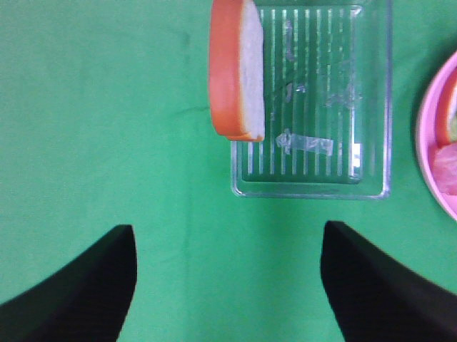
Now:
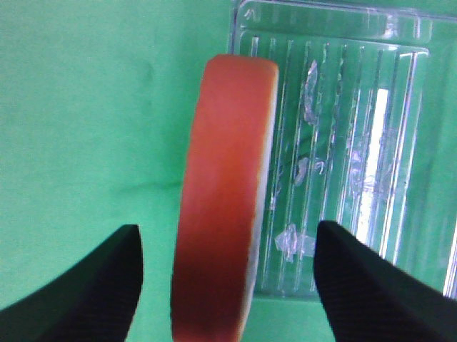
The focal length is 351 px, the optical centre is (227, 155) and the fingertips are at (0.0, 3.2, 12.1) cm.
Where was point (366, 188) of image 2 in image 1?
[334, 101]
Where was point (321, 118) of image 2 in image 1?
[298, 57]
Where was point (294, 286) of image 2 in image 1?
[293, 169]
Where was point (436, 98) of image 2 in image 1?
[372, 38]
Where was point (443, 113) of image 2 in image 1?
[378, 47]
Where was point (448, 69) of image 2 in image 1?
[378, 18]
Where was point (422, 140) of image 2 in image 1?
[367, 66]
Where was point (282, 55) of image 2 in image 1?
[269, 19]
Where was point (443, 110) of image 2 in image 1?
[378, 44]
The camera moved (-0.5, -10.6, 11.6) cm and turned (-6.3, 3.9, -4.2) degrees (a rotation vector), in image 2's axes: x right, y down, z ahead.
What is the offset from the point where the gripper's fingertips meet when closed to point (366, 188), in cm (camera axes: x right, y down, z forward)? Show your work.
Same point in image 1: (334, 101)
Lens distortion: small
Without the rotation = (334, 101) rotated by (6.3, -3.9, 4.2) degrees = (315, 69)
Shift in y = 69 − 188 = -119 px
Pixels from centre = 69 − 155 = -86 px
Depth = (focal length × move down − pixels from centre × move ahead) ÷ shift = (351 × (-10.6) − (-86) × 11.6) ÷ (-119) = (-3720.6 − (-997.6)) ÷ (-119) = -2723 ÷ (-119) = 22.9 cm
Right of the camera = (x − centre x) × depth ÷ focal length = (366 − 227) × 22.9 ÷ 351 = 9.1 cm
Down from the camera = (y − centre y) × depth ÷ focal length = (188 − 155) × 22.9 ÷ 351 = 2.2 cm
Offset = (right, down, depth) − fingertips = (9.1, 2.2, 22.9) − (0.0, 3.2, 12.1) = (9.1, -1.0, 10.8) cm
Would the fingertips close on that exact spot? no
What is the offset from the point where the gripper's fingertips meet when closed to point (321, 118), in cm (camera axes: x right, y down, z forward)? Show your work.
Same point in image 1: (298, 57)
Lens distortion: small
Without the rotation = (298, 57) rotated by (6.3, -3.9, 4.2) degrees = (284, 20)
Shift in y = 20 − 118 = -98 px
Pixels from centre = 20 − 155 = -135 px
Depth = (focal length × move down − pixels from centre × move ahead) ÷ shift = (351 × (-10.6) − (-135) × 11.6) ÷ (-98) = (-3720.6 − (-1566)) ÷ (-98) = -2154.6 ÷ (-98) = 22.0 cm
Right of the camera = (x − centre x) × depth ÷ focal length = (321 − 227) × 22.0 ÷ 351 = 5.9 cm
Down from the camera = (y − centre y) × depth ÷ focal length = (118 − 155) × 22.0 ÷ 351 = -2.3 cm
Offset = (right, down, depth) − fingertips = (5.9, -2.3, 22.0) − (0.0, 3.2, 12.1) = (5.9, -5.5, 9.9) cm
Would the fingertips close on that exact spot? no
